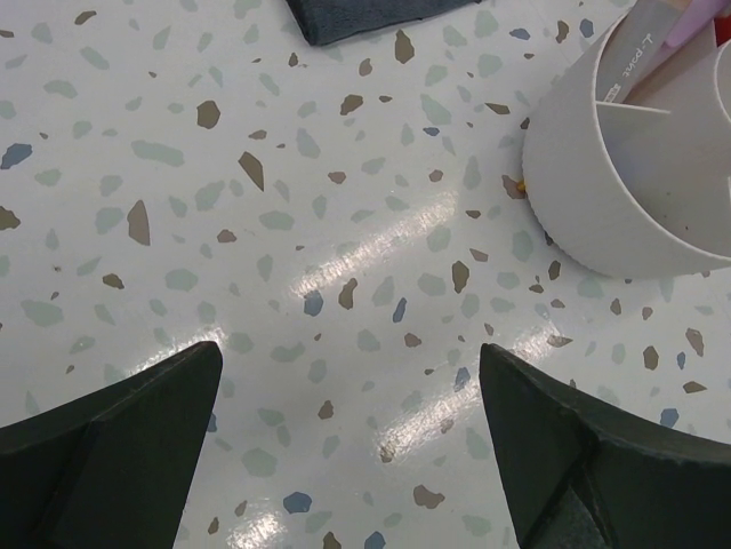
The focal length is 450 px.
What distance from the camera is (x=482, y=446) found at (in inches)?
10.76

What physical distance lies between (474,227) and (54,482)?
263 millimetres

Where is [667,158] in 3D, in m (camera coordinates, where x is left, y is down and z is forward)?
(-0.154, -0.063, 0.231)

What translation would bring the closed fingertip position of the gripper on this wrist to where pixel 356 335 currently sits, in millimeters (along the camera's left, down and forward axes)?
(1, 10, 123)

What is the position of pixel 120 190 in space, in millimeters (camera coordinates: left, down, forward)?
(149, -52, 260)

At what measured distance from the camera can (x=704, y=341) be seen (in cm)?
31.1

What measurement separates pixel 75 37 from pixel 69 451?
295 mm

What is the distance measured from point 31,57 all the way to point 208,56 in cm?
10.1

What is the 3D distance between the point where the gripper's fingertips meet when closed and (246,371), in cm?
13.0

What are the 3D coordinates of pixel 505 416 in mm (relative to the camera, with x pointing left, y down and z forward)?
(-36, 38, 120)

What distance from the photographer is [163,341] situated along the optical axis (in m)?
0.252

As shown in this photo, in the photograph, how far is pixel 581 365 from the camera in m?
0.293

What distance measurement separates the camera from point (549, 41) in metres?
0.328

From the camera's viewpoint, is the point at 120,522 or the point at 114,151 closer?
the point at 120,522

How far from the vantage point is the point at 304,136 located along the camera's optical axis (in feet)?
0.933

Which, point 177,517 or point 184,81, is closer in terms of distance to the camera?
point 177,517

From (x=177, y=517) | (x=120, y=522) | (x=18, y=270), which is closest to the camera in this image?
(x=120, y=522)

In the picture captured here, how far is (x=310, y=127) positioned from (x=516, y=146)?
0.469 feet

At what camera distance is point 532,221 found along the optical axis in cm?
30.3

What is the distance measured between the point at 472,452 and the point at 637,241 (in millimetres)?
153

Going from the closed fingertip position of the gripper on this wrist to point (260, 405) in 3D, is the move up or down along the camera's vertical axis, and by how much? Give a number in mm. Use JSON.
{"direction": "down", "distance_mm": 49}

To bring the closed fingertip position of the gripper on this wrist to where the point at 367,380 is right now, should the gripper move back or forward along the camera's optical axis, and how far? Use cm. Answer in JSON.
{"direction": "forward", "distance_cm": 12.0}

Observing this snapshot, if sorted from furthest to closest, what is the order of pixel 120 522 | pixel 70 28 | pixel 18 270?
1. pixel 70 28
2. pixel 18 270
3. pixel 120 522

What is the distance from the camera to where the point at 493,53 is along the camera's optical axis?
318mm

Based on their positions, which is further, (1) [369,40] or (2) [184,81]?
(1) [369,40]

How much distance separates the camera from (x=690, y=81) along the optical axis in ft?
0.690

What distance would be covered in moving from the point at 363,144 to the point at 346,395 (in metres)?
0.159
